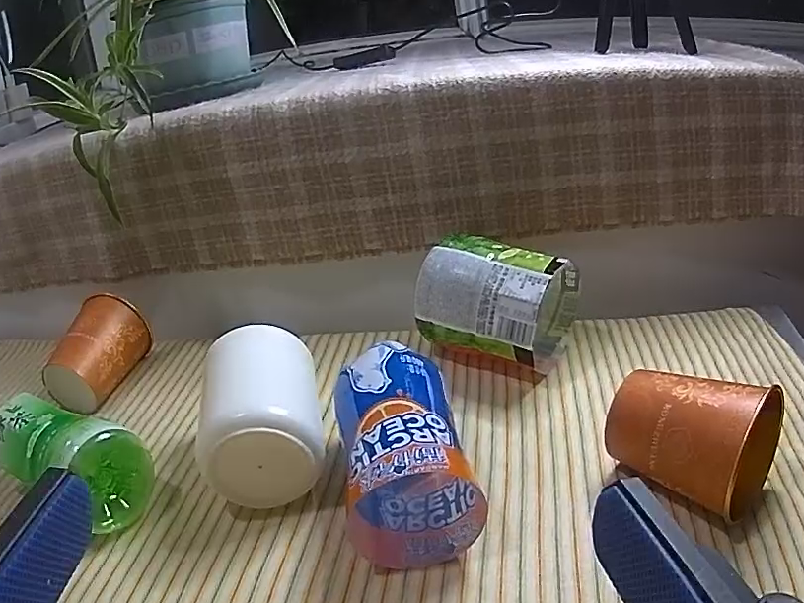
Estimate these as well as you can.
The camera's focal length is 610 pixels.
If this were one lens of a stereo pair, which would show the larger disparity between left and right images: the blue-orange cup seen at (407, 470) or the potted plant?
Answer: the blue-orange cup
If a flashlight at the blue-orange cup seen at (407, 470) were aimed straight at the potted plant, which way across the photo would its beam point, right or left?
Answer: left
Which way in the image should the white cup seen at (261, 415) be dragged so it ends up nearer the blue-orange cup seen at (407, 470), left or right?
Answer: right
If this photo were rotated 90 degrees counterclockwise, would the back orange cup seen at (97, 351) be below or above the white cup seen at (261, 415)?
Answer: below
